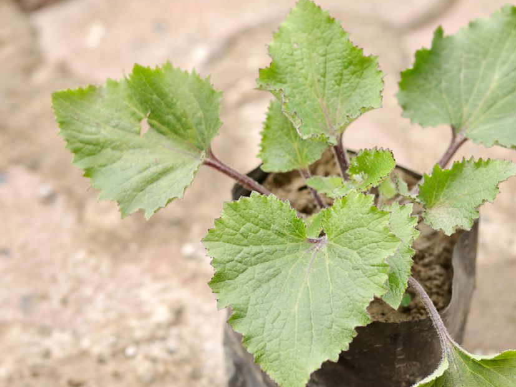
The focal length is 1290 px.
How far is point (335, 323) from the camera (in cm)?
45.0
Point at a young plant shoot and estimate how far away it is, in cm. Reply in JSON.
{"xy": [355, 208], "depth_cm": 46.2}
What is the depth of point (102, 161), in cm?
51.2
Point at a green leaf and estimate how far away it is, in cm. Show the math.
Position in the image: (298, 279)
Edge pixels: (252, 352), (354, 191)
Apparent span = √((354 − 252)² + (352 − 191)²) = 191 px
Real span ≈ 6.8 cm
Depth = focal length × real span ÷ apparent span = 1290 × 6.8 ÷ 191 = 45.9 cm
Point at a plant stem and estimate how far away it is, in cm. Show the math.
Position in the image: (432, 312)
Edge pixels: (413, 277), (448, 342)
Apparent span = √((448 − 413)² + (342 − 277)²) = 74 px
Real span ≈ 2.8 cm
Depth = focal length × real span ÷ apparent span = 1290 × 2.8 ÷ 74 = 48.8 cm
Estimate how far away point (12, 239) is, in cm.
68.5
